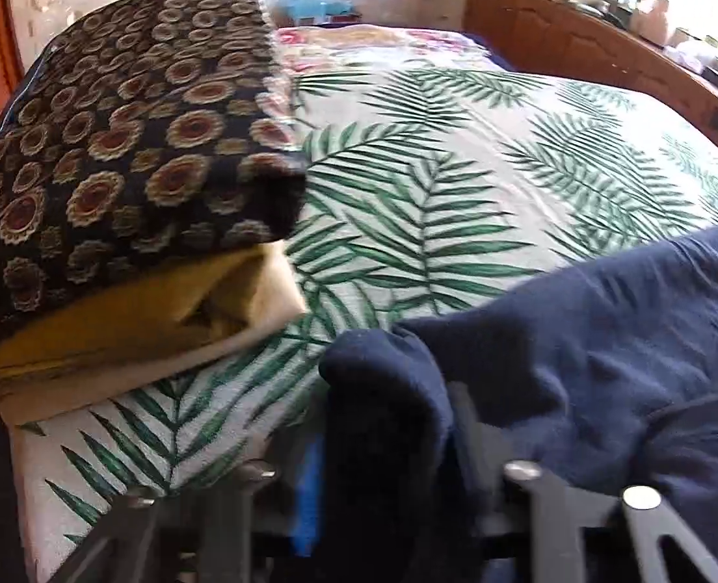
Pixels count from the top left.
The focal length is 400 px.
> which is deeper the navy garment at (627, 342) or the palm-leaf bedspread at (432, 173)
palm-leaf bedspread
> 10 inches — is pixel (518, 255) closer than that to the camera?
yep
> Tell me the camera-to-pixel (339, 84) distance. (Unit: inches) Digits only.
11.0
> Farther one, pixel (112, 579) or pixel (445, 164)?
pixel (445, 164)
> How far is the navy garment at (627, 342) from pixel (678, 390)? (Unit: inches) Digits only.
1.4
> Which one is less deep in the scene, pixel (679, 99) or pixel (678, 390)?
pixel (678, 390)
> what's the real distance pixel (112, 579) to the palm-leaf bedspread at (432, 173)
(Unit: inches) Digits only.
8.4
